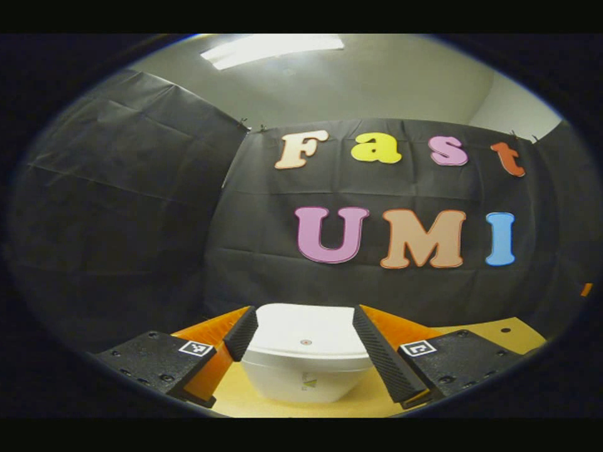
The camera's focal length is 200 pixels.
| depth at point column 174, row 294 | 786 millimetres. |
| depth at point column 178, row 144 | 730 millimetres. |
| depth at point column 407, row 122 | 709 millimetres. |
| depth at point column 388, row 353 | 69 millimetres. |
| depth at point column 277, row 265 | 846 millimetres. |
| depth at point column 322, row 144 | 845 millimetres. |
